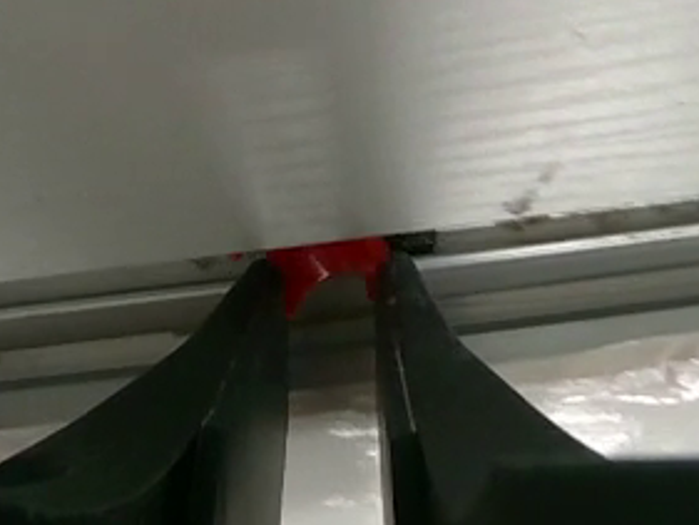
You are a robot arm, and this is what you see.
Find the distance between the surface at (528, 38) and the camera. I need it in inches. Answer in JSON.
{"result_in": 3.9}
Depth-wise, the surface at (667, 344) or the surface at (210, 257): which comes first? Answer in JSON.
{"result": "surface at (210, 257)"}
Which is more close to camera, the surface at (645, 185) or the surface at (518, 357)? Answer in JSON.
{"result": "surface at (645, 185)"}
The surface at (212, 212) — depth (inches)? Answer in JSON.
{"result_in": 4.5}
